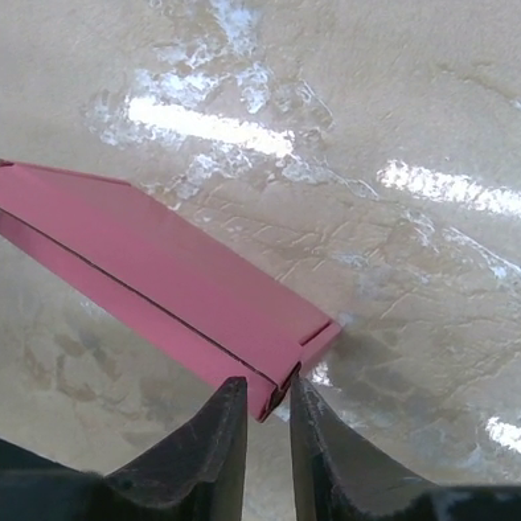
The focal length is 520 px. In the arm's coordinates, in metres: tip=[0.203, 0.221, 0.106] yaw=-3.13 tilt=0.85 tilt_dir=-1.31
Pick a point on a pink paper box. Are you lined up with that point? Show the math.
Pink paper box: pixel (150, 267)
Going straight down, the gripper lands at: (274, 383)
Gap right in the image ≈ -0.044 m
Gap up in the image ≈ 0.037 m
Image right, in the arm's axes = (cos(yaw), sin(yaw)) = (cos(-3.13), sin(-3.13)) = (-1.000, -0.012)
Image up, in the arm's axes = (-sin(yaw), cos(yaw)) = (0.012, -1.000)
Move = gap right × image right + gap up × image up = -0.044 × (-1.000, -0.012) + 0.037 × (0.012, -1.000) = (0.044, -0.036) m
New position = tip + move = (0.203, 0.221) + (0.044, -0.036) = (0.247, 0.185) m
Distance to move = √(0.044² + (-0.036)²) = 0.057 m
Lined up (within 0.02 m)? 0.057 ≥ 0.02, so no
